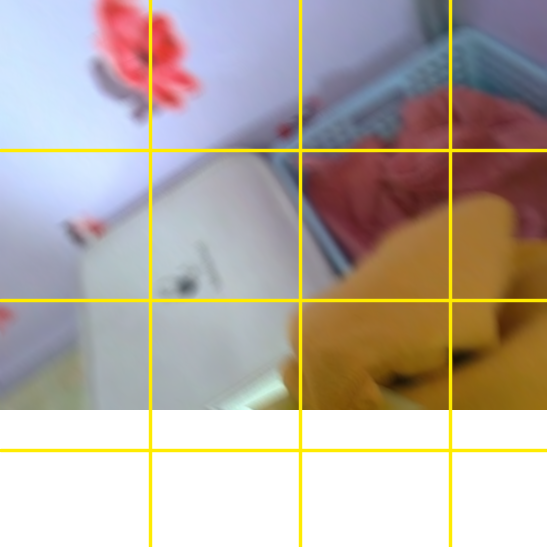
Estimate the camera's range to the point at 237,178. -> 51.2 cm.
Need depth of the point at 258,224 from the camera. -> 46.4 cm.
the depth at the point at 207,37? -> 48.3 cm.
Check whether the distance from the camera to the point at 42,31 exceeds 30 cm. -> Yes.
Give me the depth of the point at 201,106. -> 52.3 cm.
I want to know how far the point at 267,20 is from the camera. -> 49.2 cm.
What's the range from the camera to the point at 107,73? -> 47.3 cm.
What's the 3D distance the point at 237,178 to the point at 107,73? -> 15.1 cm.
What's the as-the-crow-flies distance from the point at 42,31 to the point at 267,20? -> 19.5 cm.
